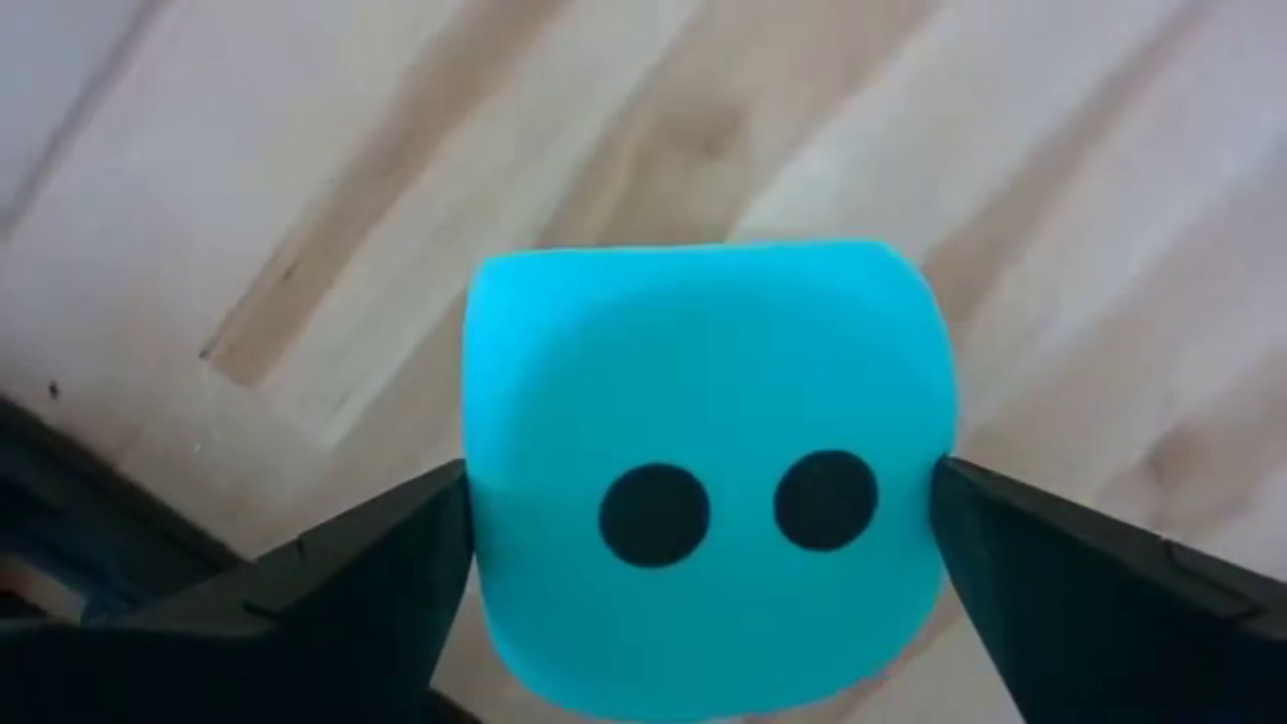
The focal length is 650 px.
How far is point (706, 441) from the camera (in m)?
0.096
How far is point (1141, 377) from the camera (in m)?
0.179
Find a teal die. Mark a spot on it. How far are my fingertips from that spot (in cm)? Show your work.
Where the fingertips would meet: at (709, 481), depth ≈ 11.0 cm
Teal die: at (702, 501), depth ≈ 9.8 cm
Ahead = object depth - fingertip depth = 9.8 - 11.0 = -1.2 cm
Right of the fingertips ≈ -0.2 cm
Down from the fingertips ≈ 0.1 cm
Total distance = sqrt(ahead^2 + right^2 + down^2) = sqrt((-1.2)^2 + (-0.2)^2 + 0.1^2) = 1.2 cm
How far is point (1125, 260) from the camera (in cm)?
17.1
